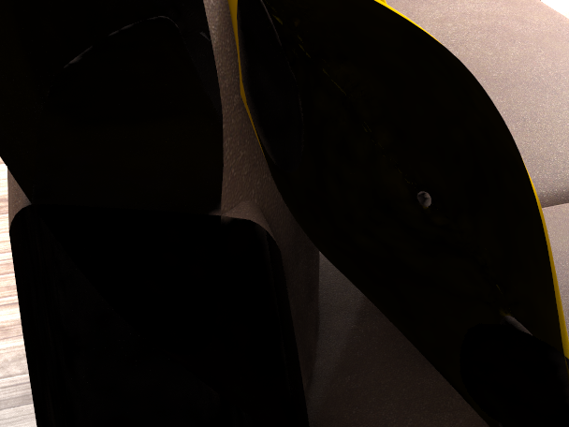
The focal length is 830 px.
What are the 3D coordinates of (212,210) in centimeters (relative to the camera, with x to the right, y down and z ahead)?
(-7, 0, 88)

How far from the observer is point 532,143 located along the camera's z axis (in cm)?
140

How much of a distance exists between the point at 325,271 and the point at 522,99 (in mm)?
613

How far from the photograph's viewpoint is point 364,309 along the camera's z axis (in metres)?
1.06

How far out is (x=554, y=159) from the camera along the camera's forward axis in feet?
4.49

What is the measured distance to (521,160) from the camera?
0.89 meters

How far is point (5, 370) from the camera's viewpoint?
1.75 metres

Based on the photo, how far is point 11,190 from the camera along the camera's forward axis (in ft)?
3.09

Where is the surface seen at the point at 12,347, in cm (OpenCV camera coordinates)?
(-57, 28, 180)

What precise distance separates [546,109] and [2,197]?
4.80 feet

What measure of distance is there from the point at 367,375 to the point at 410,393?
6 cm

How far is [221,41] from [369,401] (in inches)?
16.9

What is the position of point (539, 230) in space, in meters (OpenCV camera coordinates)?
(0.29, 0.02, 0.94)

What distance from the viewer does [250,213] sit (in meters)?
0.89

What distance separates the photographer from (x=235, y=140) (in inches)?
35.2

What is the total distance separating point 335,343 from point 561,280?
319 millimetres

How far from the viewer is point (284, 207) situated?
965 mm
